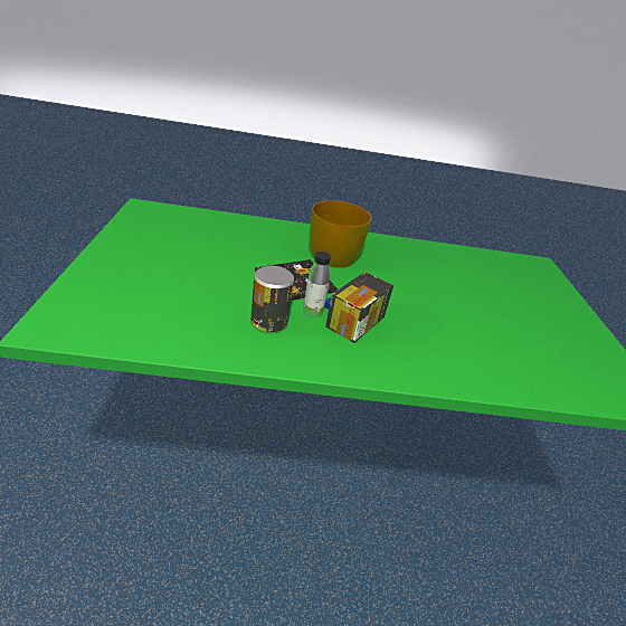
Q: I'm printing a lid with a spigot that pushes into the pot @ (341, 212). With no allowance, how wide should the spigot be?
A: 139 millimeters.
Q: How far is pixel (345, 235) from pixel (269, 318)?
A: 310 millimeters.
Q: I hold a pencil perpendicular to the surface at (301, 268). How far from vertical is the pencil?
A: 0°.
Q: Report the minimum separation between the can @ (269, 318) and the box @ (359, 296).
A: 75 millimeters.
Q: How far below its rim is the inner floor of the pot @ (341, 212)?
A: 116 millimeters.
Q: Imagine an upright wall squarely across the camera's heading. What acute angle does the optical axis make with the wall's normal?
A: 36°.
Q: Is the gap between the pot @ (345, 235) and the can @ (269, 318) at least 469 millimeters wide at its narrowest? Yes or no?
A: No.
